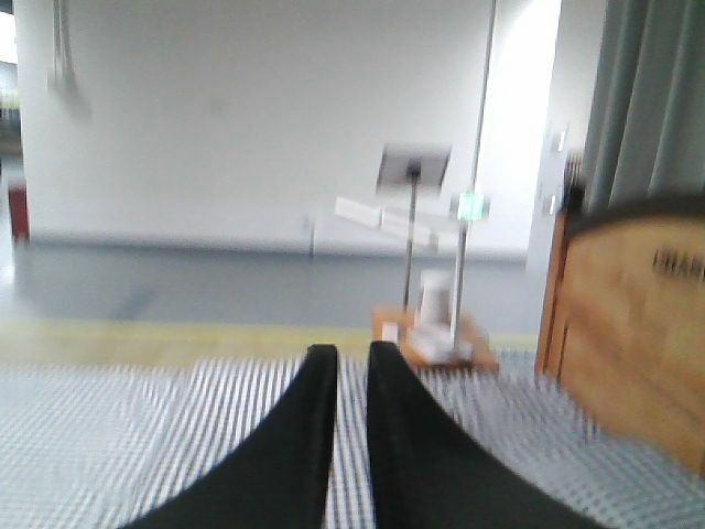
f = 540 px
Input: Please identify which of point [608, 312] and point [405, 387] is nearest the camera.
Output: Point [405, 387].
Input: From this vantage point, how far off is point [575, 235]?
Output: 4.7 feet.
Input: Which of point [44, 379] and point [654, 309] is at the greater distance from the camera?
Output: Point [44, 379].
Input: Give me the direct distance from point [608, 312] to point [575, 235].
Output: 0.8 feet.
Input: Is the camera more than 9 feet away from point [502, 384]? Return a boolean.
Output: False
